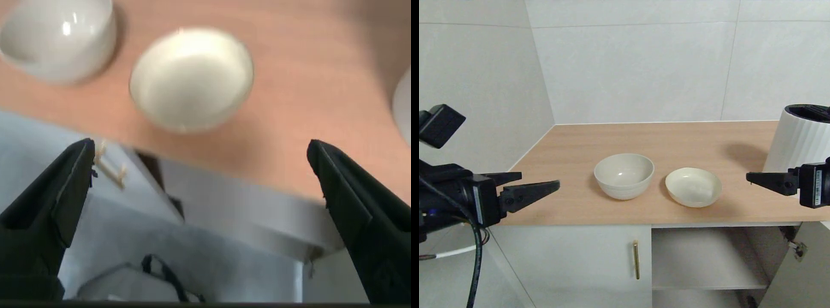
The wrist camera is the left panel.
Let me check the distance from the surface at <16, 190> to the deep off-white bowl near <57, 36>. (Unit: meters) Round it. 0.55
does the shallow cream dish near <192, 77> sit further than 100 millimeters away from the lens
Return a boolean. true
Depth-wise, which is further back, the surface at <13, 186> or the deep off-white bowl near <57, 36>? surface at <13, 186>
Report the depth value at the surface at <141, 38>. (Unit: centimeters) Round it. 39
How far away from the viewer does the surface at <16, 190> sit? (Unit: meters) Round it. 0.73
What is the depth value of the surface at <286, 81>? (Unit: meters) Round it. 0.33
